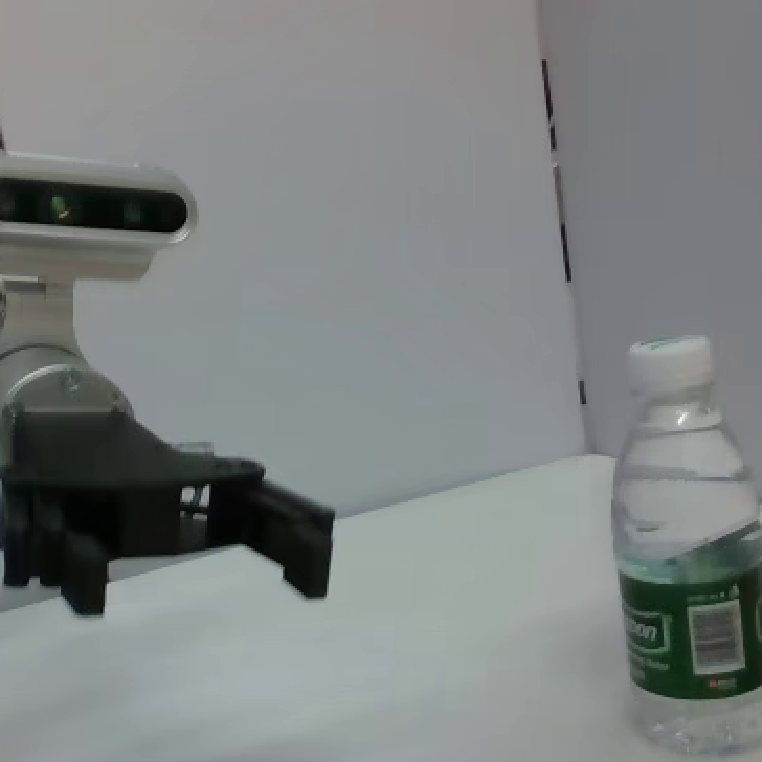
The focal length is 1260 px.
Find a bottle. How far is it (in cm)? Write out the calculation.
Location: (685, 501)
Endpoints: (667, 339), (710, 753)
Size in the image = sqrt((710 - 667)^2 + (753 - 339)^2) = 416 px
Real size ≈ 17.8 cm
Depth = focal length * real size / size in the image = 1260 * 17.8 / 416 = 53.9 cm
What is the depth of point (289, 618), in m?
0.795
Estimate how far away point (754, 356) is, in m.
0.809
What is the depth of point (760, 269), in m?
0.781
